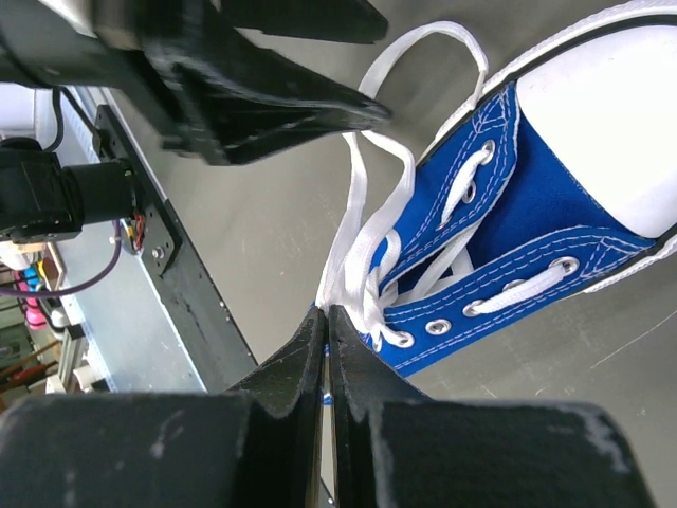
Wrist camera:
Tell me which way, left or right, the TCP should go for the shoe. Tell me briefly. The shoe? right.
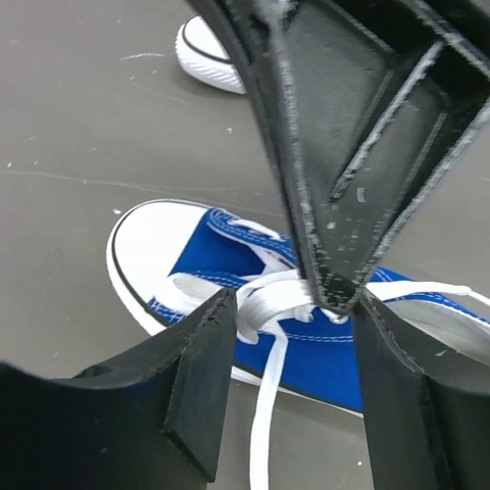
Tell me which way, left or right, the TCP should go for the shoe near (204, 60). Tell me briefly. The shoe near (204, 60)? left.
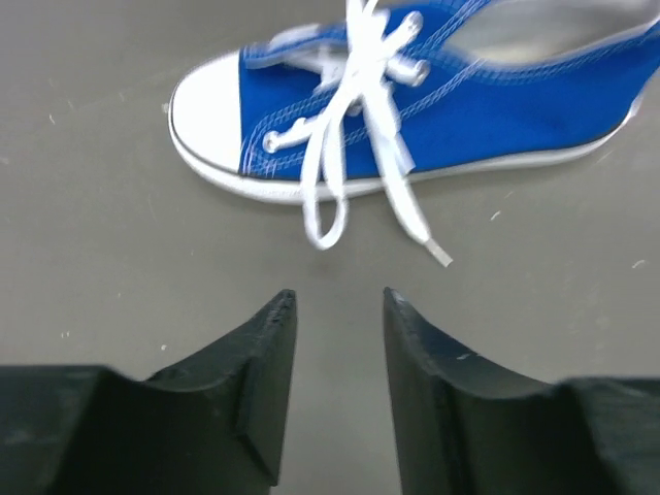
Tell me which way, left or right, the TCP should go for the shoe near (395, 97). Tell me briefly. The shoe? right.
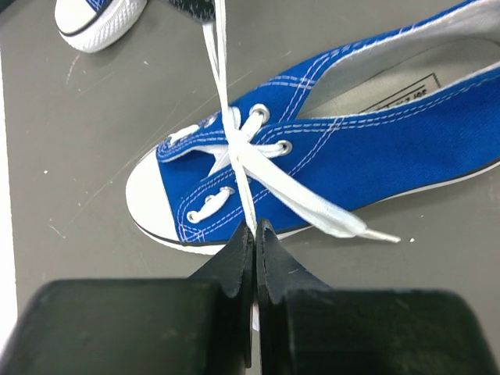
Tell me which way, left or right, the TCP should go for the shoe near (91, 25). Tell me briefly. The shoe near (91, 25)? left.
